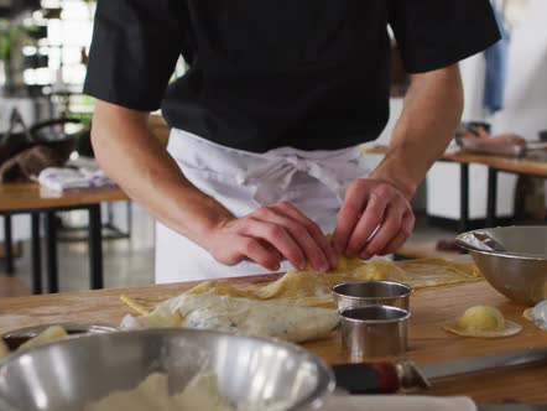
Question: Figure out the length of the ravioli at (482, 323). Report lengths in metres.
Answer: 0.09 m

Question: Estimate the real-world distance between the ravioli at (482, 323) and the knife with black handle at (426, 374). Report lengths in metres.
Answer: 0.19 m

Question: How far does the ravioli at (482, 323) lie from the point of view of this shot (metres)?
Answer: 1.57 m

